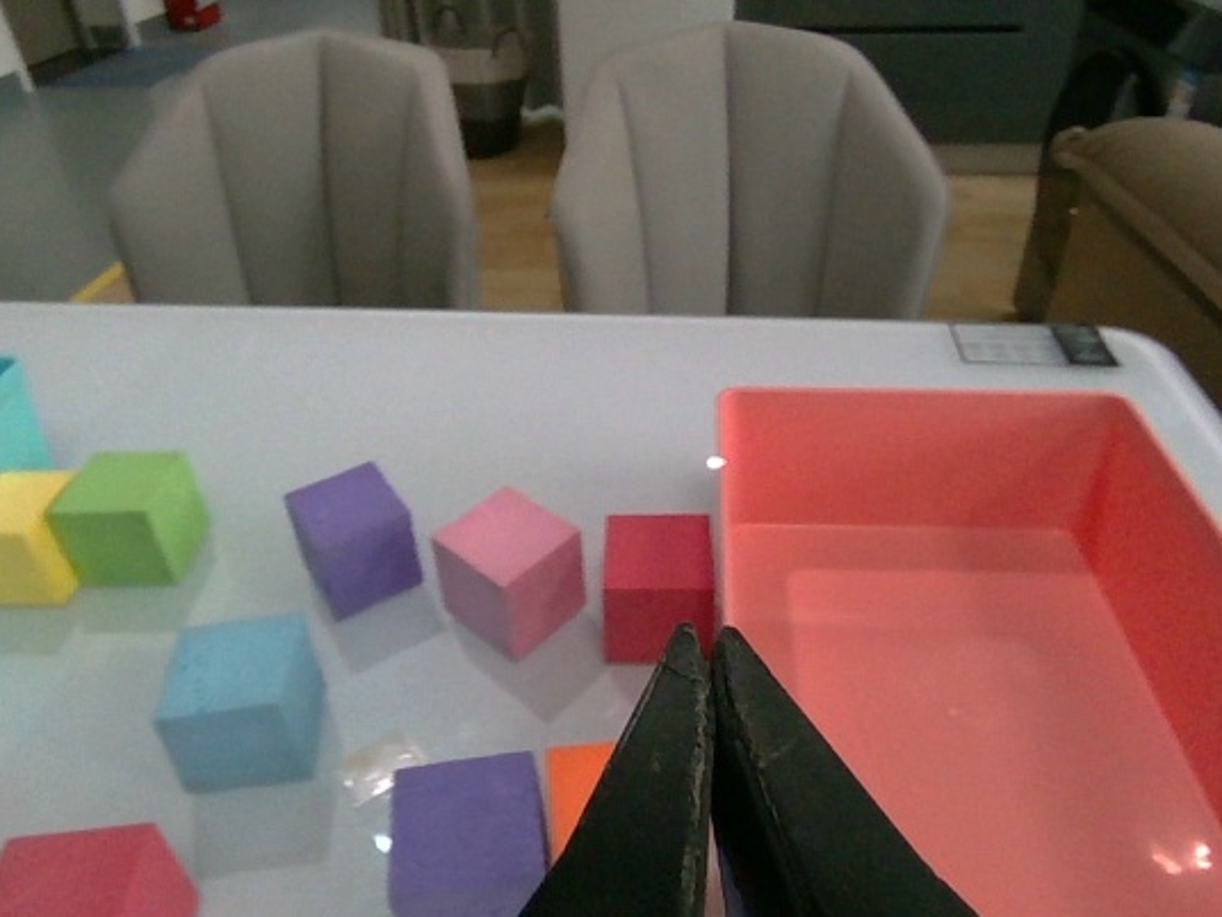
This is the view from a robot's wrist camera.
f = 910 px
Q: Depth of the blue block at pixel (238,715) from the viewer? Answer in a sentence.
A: Seen from the camera, the blue block at pixel (238,715) lies at a depth of 41 centimetres.
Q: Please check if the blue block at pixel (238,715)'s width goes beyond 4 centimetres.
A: yes
